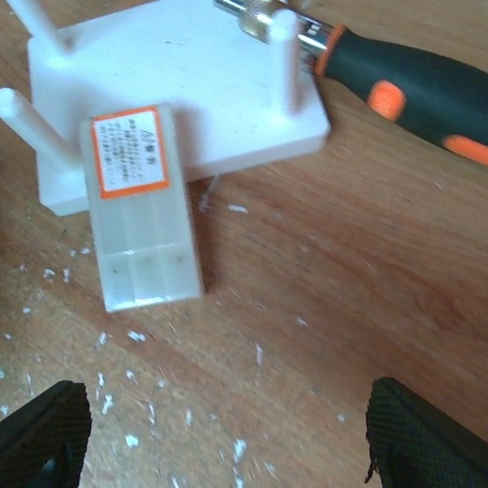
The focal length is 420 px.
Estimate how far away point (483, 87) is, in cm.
18.9
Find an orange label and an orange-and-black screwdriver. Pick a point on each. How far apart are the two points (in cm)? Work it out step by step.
Orange label: at (130, 152), depth ≈ 20.3 cm
Orange-and-black screwdriver: at (442, 98), depth ≈ 19.2 cm
Difference across the image ≈ 14.9 cm
Depth difference = 20.3 - 19.2 = 1.1 cm
Distance = √(difference across the image² + depth difference²) = √(14.9² + 1.1²) = 14.9 cm
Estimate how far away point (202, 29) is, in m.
0.244
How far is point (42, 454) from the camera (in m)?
0.074
